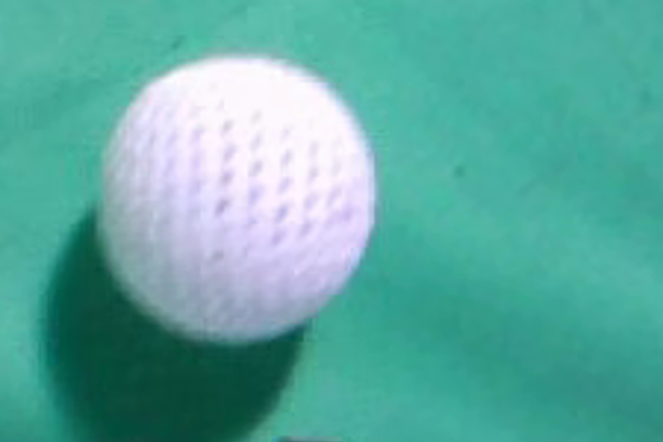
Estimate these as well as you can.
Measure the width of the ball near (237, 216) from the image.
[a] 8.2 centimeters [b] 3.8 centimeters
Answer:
b
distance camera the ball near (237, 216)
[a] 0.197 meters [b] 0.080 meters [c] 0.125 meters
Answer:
a
